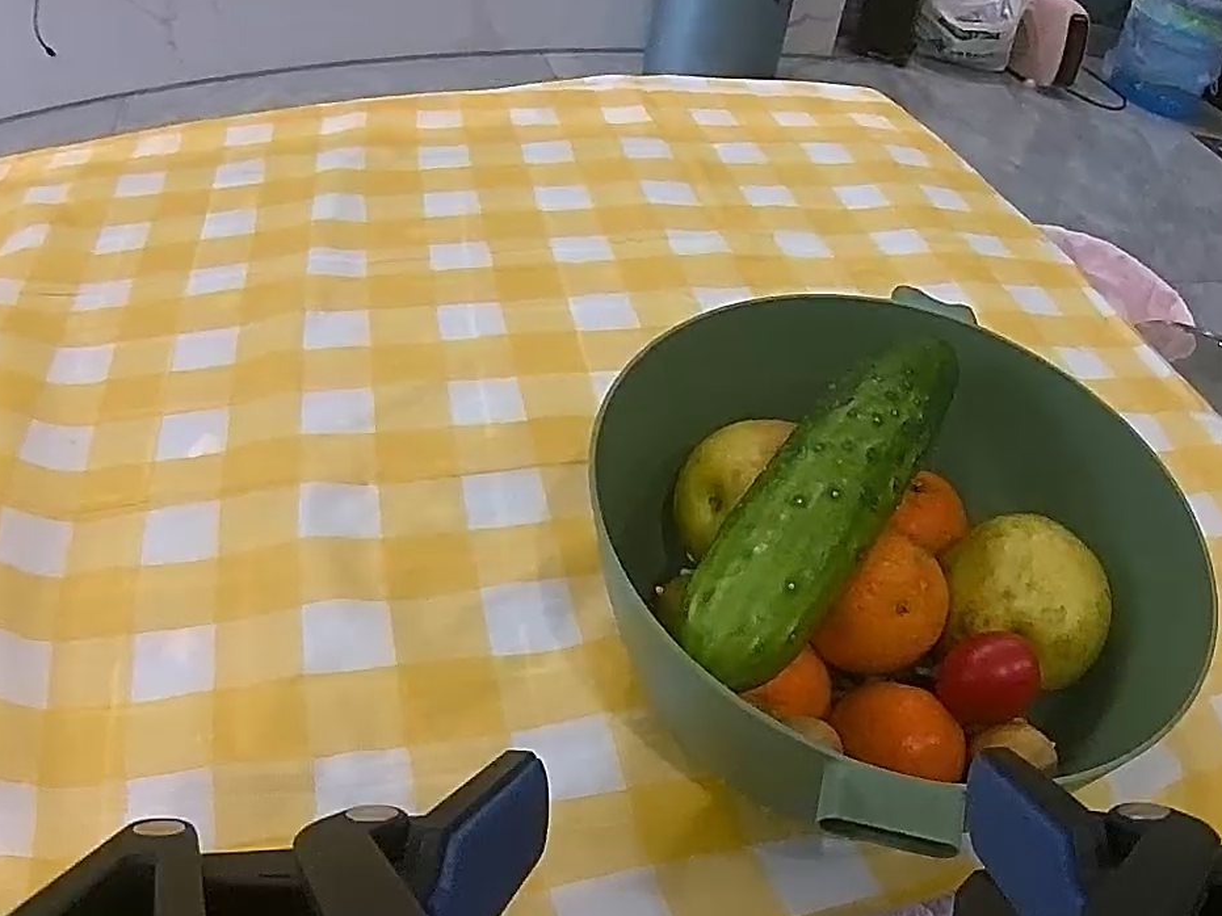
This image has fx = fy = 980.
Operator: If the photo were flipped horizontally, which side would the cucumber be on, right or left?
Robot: left
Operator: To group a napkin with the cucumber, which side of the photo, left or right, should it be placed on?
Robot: right
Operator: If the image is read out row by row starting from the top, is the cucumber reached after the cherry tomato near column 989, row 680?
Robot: no
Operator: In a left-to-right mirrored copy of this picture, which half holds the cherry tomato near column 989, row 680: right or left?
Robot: left
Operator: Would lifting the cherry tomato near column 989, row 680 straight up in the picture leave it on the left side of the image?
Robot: no
